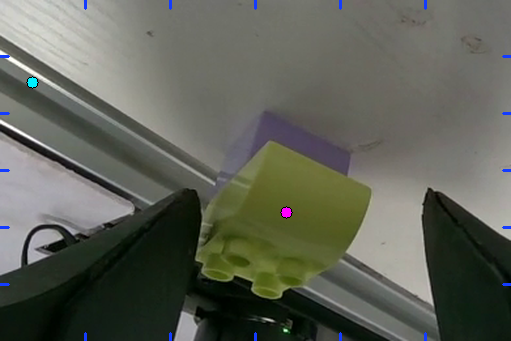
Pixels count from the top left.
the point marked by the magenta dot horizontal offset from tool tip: 0.005 meters to the left
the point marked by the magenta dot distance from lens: 0.130 meters
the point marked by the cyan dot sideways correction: 0.088 meters to the left
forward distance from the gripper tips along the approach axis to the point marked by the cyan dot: 0.033 meters
